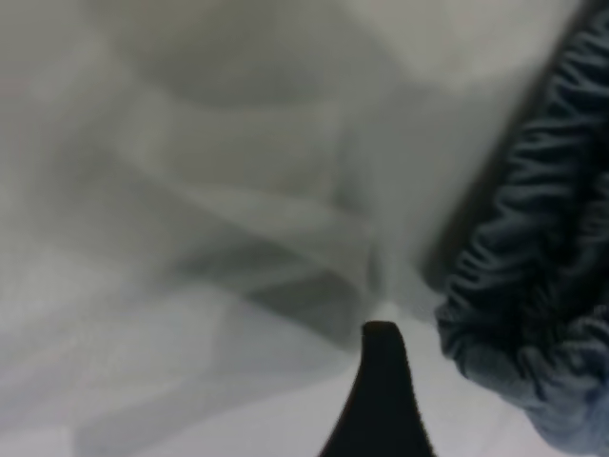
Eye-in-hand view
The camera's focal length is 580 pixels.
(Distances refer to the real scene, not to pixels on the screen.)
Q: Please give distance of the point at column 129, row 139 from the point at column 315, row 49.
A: About 0.037 m
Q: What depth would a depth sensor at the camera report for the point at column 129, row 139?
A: About 0.101 m
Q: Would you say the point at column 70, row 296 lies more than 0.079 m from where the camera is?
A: Yes
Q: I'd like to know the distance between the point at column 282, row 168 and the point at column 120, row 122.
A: About 0.033 m
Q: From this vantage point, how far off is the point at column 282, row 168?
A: About 0.118 m
